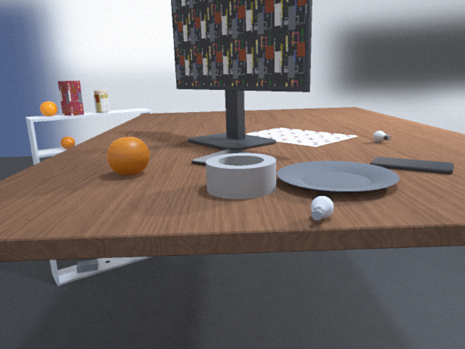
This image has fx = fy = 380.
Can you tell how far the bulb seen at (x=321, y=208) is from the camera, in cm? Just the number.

47.0

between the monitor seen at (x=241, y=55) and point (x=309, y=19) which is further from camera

monitor seen at (x=241, y=55)

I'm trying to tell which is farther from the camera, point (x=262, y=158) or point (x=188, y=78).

point (x=188, y=78)

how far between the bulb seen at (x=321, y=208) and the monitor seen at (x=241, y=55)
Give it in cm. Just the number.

59.7

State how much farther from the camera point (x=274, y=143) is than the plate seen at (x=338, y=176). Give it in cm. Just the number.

34.2

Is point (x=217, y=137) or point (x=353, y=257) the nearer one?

point (x=217, y=137)

